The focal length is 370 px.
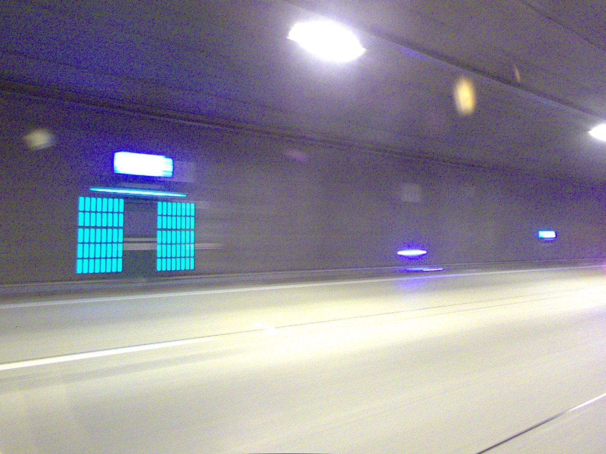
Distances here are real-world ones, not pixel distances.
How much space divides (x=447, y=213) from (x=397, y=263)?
3.60 m

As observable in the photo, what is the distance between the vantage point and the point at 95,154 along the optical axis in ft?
29.3

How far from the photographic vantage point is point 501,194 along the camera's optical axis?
1810 cm

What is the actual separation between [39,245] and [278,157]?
672 centimetres

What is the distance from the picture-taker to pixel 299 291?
8694 millimetres

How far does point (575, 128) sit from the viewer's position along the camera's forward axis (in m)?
13.1

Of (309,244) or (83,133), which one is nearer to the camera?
(83,133)

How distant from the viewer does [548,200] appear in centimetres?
2043

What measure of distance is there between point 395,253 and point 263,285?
6.76 metres

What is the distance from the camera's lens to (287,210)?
1181 cm

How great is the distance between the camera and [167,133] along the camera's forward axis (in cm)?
987

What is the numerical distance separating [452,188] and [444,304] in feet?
32.5

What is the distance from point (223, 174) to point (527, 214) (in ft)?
52.8

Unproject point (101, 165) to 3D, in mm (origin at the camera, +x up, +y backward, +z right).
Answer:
(1450, -9025, -4967)

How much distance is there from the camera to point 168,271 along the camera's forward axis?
9775 millimetres

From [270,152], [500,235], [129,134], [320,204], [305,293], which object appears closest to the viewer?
[305,293]

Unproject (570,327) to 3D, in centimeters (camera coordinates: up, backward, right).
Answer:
(-153, -601, 421)

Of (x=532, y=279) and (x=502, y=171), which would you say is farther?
(x=502, y=171)

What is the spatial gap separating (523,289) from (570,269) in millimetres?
7397

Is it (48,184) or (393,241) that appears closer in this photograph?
(48,184)

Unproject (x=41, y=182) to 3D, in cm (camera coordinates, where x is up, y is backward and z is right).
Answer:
(100, -838, -602)

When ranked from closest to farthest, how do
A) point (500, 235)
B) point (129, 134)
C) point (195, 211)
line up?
1. point (129, 134)
2. point (195, 211)
3. point (500, 235)

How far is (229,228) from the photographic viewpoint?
1071cm
